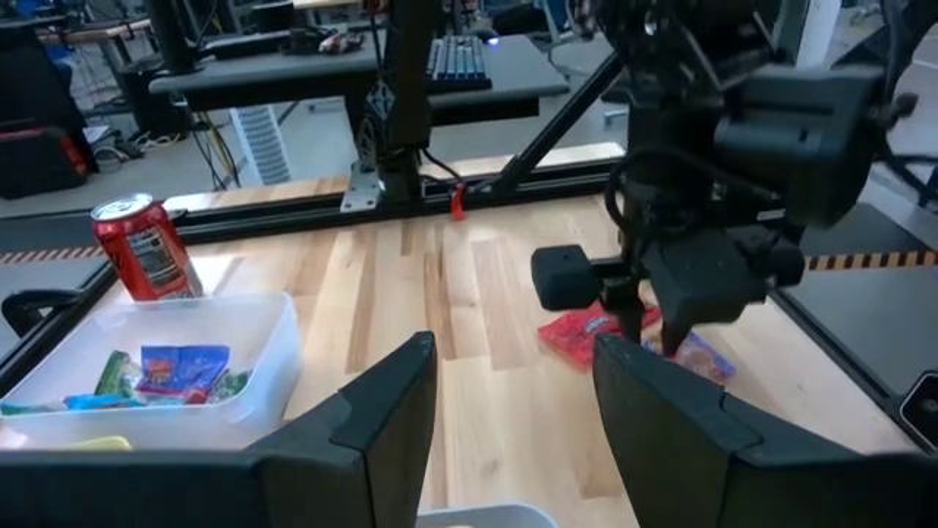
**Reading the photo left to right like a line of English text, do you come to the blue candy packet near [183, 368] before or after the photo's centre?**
before

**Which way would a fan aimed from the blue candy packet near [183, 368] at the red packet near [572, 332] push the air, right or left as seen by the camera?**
right

